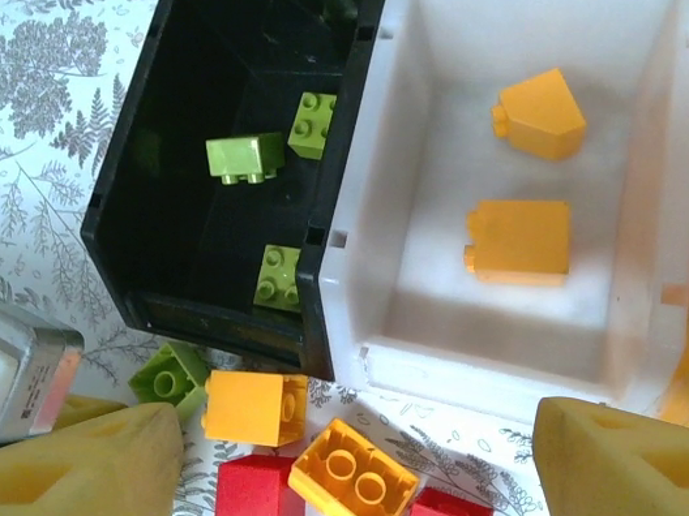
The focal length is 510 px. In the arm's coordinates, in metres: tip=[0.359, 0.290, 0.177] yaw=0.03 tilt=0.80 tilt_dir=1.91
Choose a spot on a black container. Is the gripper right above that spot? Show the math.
Black container: at (238, 42)
Where the gripper would land: (450, 407)
Error right in the image ~ -0.101 m
Error up in the image ~ 0.197 m
Image right, in the arm's axes = (cos(yaw), sin(yaw)) = (cos(0.03), sin(0.03)) = (1.000, 0.030)
Image up, in the arm's axes = (-sin(yaw), cos(yaw)) = (-0.030, 1.000)
Move = error right * image right + error up * image up = -0.101 * (1.000, 0.030) + 0.197 * (-0.030, 1.000) = (-0.107, 0.194) m
New position = tip + move = (0.359, 0.290) + (-0.107, 0.194) = (0.252, 0.484) m
Length of the move = sqrt((-0.107)**2 + 0.194**2) = 0.222 m
Lined up (within 0.02 m)? 0.222 >= 0.02, so no
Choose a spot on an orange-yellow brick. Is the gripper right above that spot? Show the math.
Orange-yellow brick: at (256, 407)
Where the gripper would land: (450, 407)
Error right in the image ~ -0.090 m
Error up in the image ~ 0.002 m
Image right, in the arm's axes = (cos(yaw), sin(yaw)) = (cos(0.03), sin(0.03)) = (1.000, 0.030)
Image up, in the arm's axes = (-sin(yaw), cos(yaw)) = (-0.030, 1.000)
Move = error right * image right + error up * image up = -0.090 * (1.000, 0.030) + 0.002 * (-0.030, 1.000) = (-0.090, -0.001) m
New position = tip + move = (0.359, 0.290) + (-0.090, -0.001) = (0.269, 0.289) m
Length of the move = sqrt((-0.090)**2 + (-0.001)**2) = 0.090 m
Lined up (within 0.02 m)? 0.090 >= 0.02, so no
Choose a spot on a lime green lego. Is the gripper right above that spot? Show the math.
Lime green lego: at (249, 158)
Where the gripper would land: (450, 407)
Error right in the image ~ -0.094 m
Error up in the image ~ 0.126 m
Image right, in the arm's axes = (cos(yaw), sin(yaw)) = (cos(0.03), sin(0.03)) = (1.000, 0.030)
Image up, in the arm's axes = (-sin(yaw), cos(yaw)) = (-0.030, 1.000)
Move = error right * image right + error up * image up = -0.094 * (1.000, 0.030) + 0.126 * (-0.030, 1.000) = (-0.098, 0.123) m
New position = tip + move = (0.359, 0.290) + (-0.098, 0.123) = (0.261, 0.413) m
Length of the move = sqrt((-0.098)**2 + 0.123**2) = 0.157 m
Lined up (within 0.02 m)? 0.157 >= 0.02, so no
